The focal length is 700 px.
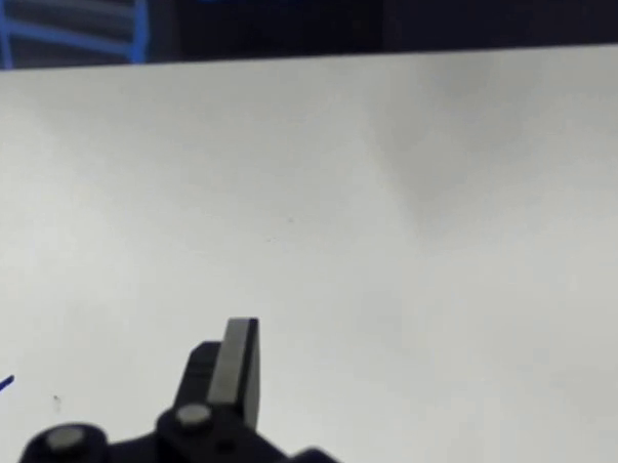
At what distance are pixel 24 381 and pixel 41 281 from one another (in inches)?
1.59

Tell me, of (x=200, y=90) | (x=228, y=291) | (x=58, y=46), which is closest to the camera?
(x=58, y=46)

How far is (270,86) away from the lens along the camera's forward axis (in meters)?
0.194

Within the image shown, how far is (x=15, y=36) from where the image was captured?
4.21 inches

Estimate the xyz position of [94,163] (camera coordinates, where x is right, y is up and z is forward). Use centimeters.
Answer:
(-6.2, 2.0, 20.6)

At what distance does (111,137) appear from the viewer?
202 mm

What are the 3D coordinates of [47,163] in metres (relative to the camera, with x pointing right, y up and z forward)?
(-0.077, 0.020, 0.206)

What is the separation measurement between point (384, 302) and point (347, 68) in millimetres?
73

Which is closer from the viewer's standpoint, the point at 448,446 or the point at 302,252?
the point at 302,252

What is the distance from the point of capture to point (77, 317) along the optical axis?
0.226 metres

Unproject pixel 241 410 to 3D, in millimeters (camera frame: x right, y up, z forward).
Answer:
(-12, -31, 121)

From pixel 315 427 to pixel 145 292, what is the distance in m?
0.074

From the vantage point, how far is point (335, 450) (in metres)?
0.241

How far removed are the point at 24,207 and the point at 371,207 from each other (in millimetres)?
104

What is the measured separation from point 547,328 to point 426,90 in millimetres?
85

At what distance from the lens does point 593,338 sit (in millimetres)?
219

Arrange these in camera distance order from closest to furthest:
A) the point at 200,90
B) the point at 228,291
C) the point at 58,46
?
the point at 58,46 → the point at 200,90 → the point at 228,291

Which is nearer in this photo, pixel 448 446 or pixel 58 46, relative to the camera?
pixel 58 46

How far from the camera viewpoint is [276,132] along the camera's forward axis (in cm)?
19.9

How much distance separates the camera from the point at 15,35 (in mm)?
107

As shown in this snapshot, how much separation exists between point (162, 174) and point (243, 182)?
0.024m

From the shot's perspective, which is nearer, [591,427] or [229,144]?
[229,144]

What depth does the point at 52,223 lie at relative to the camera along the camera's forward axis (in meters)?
0.214
